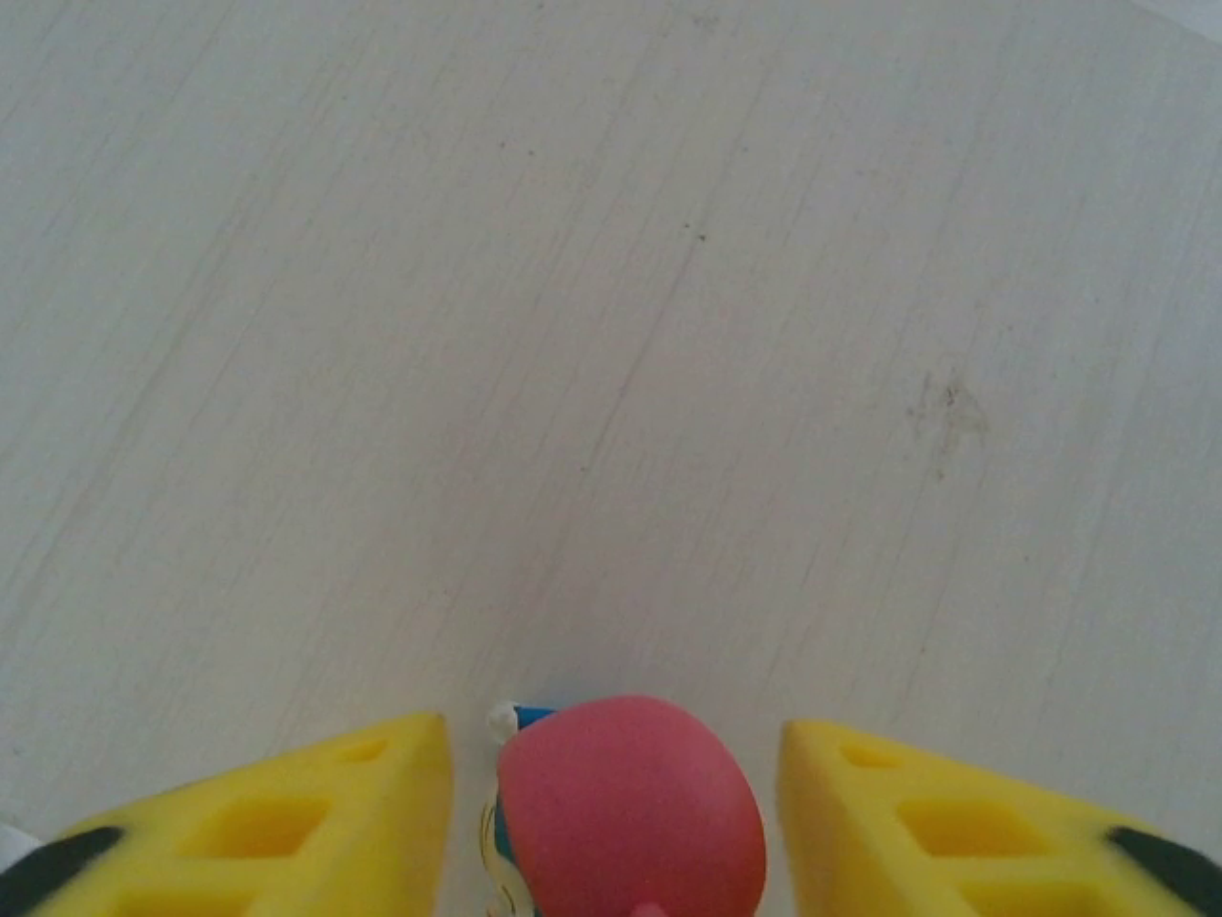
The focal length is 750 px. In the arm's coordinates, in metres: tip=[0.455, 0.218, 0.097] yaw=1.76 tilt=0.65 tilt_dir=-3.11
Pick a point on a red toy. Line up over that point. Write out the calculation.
Red toy: pixel (631, 812)
Where the gripper would land: (615, 754)
Gap right in the image ≈ -0.001 m
Gap up in the image ≈ -0.002 m
Image right, in the arm's axes = (cos(yaw), sin(yaw)) = (cos(1.76), sin(1.76)) = (-0.188, 0.982)
Image up, in the arm's axes = (-sin(yaw), cos(yaw)) = (-0.982, -0.188)
Move = gap right * image right + gap up * image up = -0.001 * (-0.188, 0.982) + (-0.002) * (-0.982, -0.188) = (0.002, -0.001) m
Target = tip + move = (0.455, 0.218) + (0.002, -0.001) = (0.457, 0.217) m
Length of the move = sqrt(0.002^2 + (-0.001)^2) = 0.002 m
Lined up already (within 0.02 m)? 0.002 < 0.02, so yes
